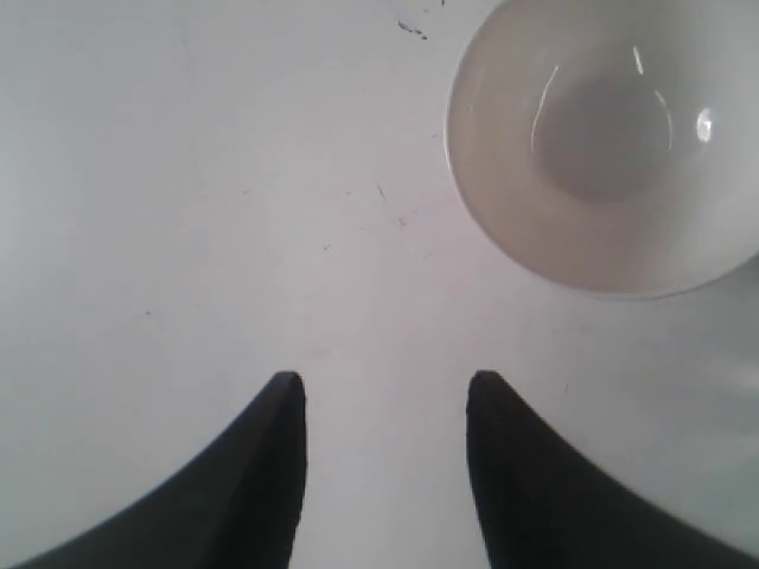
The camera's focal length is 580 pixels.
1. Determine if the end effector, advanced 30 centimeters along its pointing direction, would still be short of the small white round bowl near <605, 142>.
nope
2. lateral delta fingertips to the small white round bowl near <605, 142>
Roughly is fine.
From here, 9 centimeters to the right.
